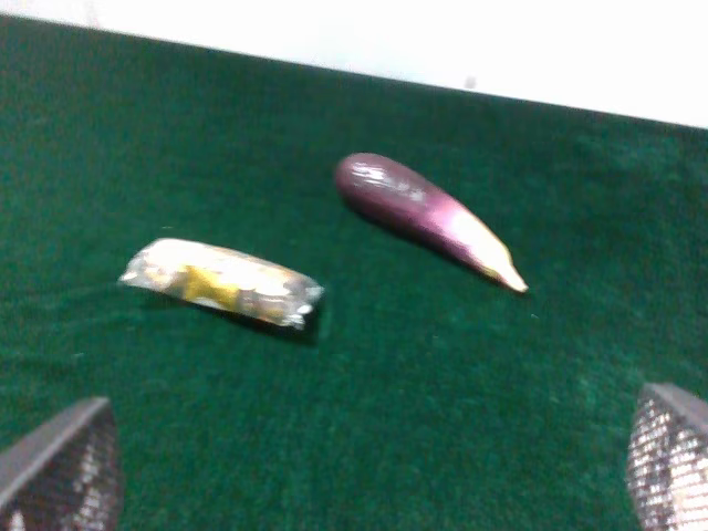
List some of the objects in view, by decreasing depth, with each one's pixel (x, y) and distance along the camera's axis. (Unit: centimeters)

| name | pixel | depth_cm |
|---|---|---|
| purple eggplant | [385, 190] | 50.8 |
| clear plastic snack package | [196, 272] | 45.6 |

